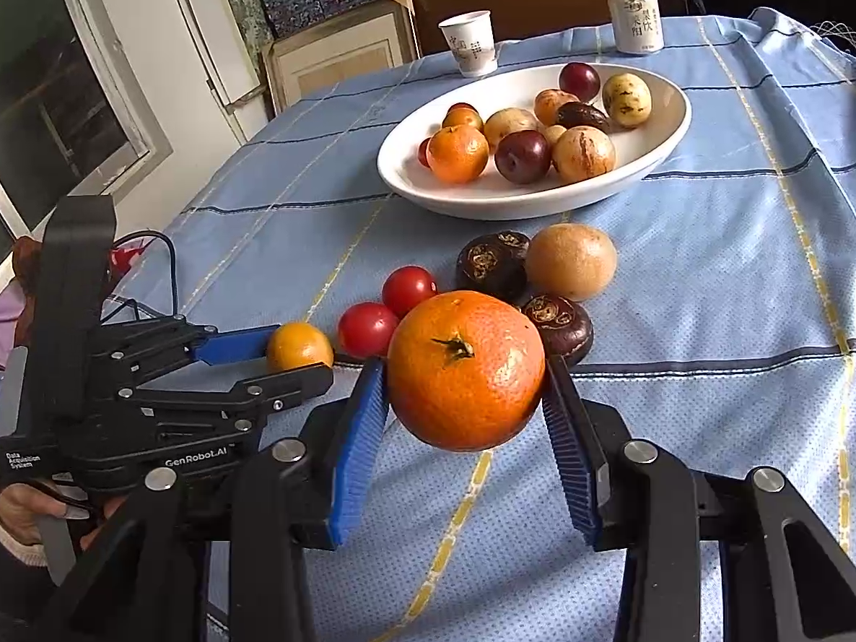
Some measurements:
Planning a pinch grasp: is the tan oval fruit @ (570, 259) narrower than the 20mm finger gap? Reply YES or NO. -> NO
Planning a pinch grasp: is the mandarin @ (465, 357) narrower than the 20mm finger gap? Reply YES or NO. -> NO
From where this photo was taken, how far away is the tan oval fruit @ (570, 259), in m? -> About 0.208m
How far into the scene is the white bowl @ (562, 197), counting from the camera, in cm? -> About 24.9cm
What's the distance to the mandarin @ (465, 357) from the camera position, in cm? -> About 10.6cm
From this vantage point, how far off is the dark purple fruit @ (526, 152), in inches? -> About 11.5in
